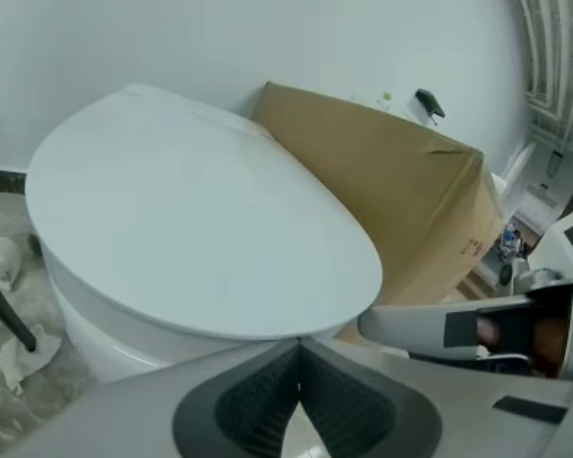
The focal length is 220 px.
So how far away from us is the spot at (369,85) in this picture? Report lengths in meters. Depth: 0.934 meters.
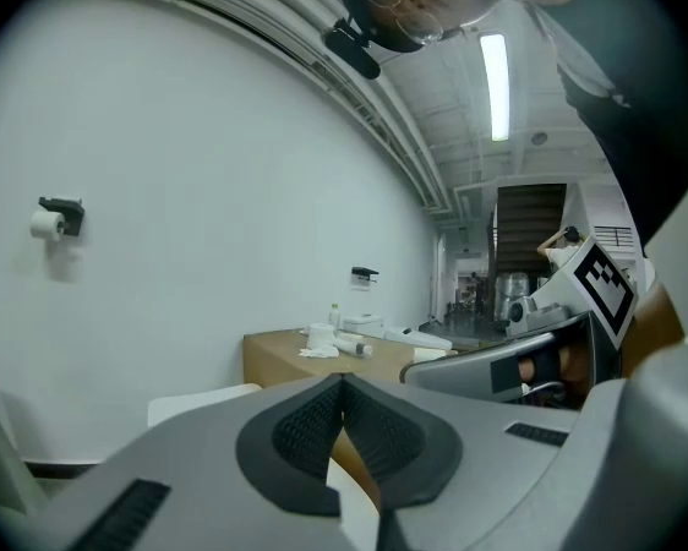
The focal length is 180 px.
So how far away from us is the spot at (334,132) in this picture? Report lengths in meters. Depth: 1.320 meters.
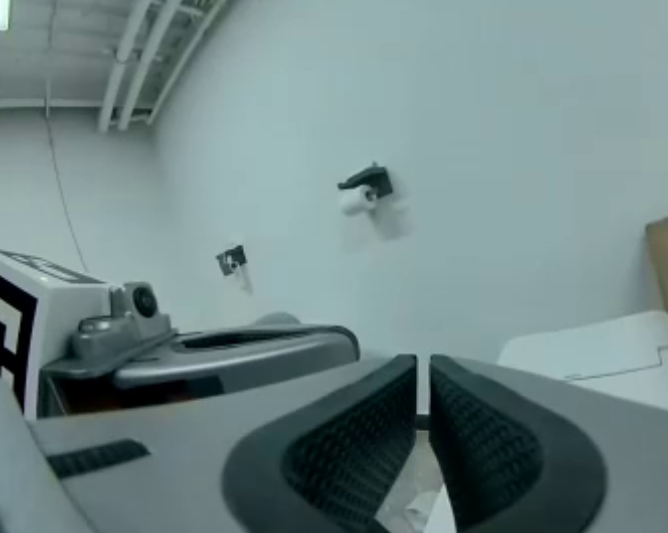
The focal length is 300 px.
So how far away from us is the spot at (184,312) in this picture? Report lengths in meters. Depth: 2.595 meters.
